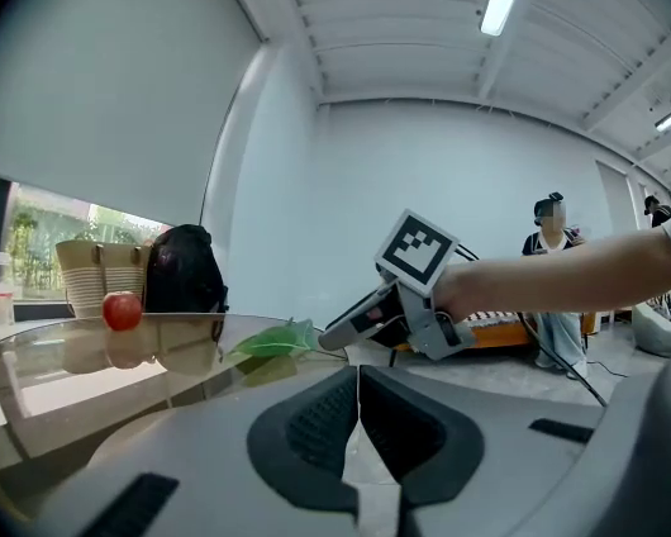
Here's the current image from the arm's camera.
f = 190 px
[request] Could you estimate how far the surface at (370,312) is from the camera?
A) 8 inches
B) 4 inches
[reply] A
[request] Given the surface at (322,243) and the surface at (374,318), return the one closer to the camera.
A) the surface at (322,243)
B) the surface at (374,318)
[reply] B
[request] closer to camera: the surface at (491,276) or the surface at (351,253)?
A) the surface at (351,253)
B) the surface at (491,276)
[reply] B
[request] distance camera the surface at (279,296)
A) 55 inches
B) 121 inches
C) 264 inches
[reply] A
[request] What is the depth value of the surface at (509,319)?
A) 25 inches
B) 35 inches
C) 17 inches
[reply] B
[request] What's the 3D distance the surface at (374,318) to the surface at (279,296)?
A) 90 inches
B) 17 inches
C) 29 inches
D) 51 inches
[reply] D
